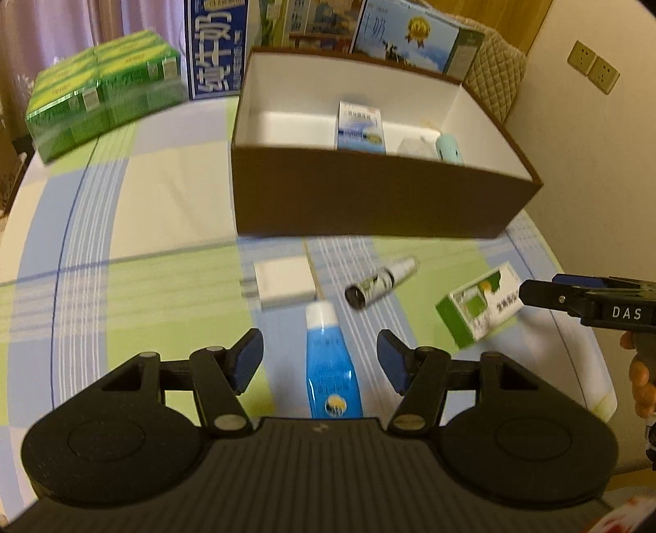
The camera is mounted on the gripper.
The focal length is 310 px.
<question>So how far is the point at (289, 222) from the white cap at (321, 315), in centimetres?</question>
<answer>10.3</answer>
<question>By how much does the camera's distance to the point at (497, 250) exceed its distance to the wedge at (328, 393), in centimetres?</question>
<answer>Not in the image.</answer>
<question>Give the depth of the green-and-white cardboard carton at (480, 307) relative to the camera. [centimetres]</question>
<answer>27.9</answer>
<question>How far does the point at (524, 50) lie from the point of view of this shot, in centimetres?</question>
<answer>63.0</answer>
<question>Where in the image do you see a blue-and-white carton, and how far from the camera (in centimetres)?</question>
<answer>(360, 127), 38.7 centimetres</answer>
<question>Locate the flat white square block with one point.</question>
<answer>(285, 283)</answer>
